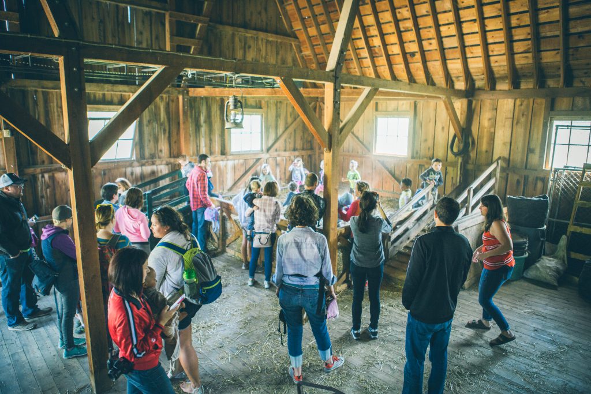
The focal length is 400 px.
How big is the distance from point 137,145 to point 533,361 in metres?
8.77

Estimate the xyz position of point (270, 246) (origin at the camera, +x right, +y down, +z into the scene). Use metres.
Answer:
(-0.38, 0.74, 6.00)

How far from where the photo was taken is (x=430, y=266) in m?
3.07

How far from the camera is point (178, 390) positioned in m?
3.80

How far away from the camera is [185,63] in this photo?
156 inches

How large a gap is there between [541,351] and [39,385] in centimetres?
538

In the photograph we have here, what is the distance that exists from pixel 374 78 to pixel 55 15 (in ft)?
13.3

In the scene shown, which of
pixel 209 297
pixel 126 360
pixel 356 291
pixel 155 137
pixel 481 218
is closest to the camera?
pixel 126 360

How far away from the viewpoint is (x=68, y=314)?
427 centimetres

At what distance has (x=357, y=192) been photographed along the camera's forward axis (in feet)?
16.8

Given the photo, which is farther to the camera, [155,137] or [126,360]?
[155,137]

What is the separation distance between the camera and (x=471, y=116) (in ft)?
31.8

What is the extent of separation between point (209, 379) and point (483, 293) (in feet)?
10.3

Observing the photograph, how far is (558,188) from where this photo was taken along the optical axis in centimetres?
814

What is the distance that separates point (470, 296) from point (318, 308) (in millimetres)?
3639

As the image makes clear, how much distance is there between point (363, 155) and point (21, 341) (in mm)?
9981

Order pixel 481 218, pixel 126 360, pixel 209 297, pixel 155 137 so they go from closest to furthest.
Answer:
pixel 126 360 → pixel 209 297 → pixel 481 218 → pixel 155 137

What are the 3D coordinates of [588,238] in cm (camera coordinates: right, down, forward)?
(540, 76, 731)

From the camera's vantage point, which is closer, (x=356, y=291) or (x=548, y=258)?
(x=356, y=291)

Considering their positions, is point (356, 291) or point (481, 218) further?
point (481, 218)

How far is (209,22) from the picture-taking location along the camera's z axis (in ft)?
33.1

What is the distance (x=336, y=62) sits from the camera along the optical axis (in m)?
5.15

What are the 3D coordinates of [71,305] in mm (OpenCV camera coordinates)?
(-2403, 1166, 4270)
